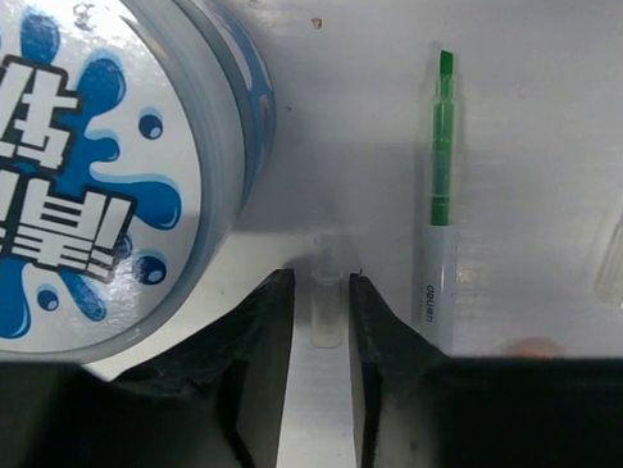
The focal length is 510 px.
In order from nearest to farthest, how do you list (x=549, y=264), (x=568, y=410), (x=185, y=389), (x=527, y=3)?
1. (x=568, y=410)
2. (x=185, y=389)
3. (x=527, y=3)
4. (x=549, y=264)

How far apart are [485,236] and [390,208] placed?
0.029m

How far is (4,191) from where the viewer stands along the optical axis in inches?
2.83

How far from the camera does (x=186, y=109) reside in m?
0.067

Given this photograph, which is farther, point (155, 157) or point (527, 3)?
point (527, 3)

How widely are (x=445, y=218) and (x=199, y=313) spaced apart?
0.079 m

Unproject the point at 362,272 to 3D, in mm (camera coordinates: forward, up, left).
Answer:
(149, -11, -15)

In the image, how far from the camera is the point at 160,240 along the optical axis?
2.89 inches

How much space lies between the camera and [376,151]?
13.7 cm

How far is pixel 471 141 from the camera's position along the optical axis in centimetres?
13.5

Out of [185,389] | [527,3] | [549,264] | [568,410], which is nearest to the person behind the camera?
[568,410]

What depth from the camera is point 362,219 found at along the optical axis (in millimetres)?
144

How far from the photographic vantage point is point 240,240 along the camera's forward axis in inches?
5.80

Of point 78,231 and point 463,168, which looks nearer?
point 78,231

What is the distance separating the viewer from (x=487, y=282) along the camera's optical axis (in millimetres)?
149

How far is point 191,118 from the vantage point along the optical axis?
68 mm

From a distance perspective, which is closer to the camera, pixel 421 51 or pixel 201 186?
pixel 201 186

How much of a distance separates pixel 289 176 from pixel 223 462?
0.270 ft

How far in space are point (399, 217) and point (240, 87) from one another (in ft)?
0.226

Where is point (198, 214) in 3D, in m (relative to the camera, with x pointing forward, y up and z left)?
(0.072, 0.003, 0.016)

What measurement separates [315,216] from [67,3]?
0.296ft

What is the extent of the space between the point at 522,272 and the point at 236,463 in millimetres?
102

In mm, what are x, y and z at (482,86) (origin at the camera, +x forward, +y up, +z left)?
(130, 39, -45)
